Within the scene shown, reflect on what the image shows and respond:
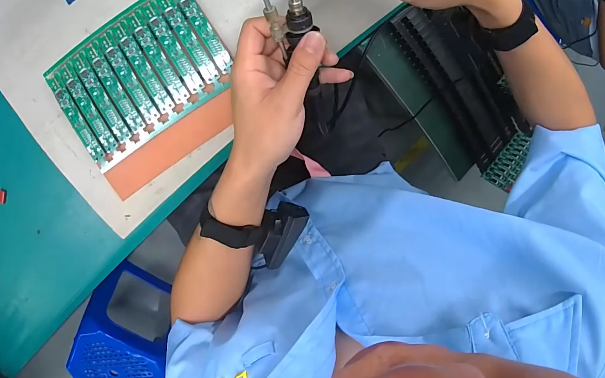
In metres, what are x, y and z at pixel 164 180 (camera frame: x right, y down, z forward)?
(-0.134, -0.007, 0.313)

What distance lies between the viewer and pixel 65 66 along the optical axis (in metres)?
0.253

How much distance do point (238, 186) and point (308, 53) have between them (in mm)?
123

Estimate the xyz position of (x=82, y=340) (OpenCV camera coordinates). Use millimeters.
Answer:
(-532, 385, 650)

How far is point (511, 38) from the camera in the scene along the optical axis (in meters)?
0.237

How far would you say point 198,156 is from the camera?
1.038 feet

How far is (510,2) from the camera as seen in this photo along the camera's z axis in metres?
0.211

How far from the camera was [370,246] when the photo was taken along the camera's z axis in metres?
0.331

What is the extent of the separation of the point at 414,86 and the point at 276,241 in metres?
0.469

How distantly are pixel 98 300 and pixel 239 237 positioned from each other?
63.9 centimetres

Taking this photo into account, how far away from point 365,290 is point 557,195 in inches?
7.81

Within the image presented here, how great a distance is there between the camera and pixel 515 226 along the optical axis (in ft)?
0.740

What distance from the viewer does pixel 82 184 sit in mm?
297

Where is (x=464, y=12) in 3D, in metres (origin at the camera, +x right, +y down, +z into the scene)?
(0.155, -0.162, 0.261)

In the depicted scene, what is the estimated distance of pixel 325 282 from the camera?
1.098 ft

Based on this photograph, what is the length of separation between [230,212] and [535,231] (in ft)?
0.852

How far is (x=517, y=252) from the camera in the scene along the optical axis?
0.218 m
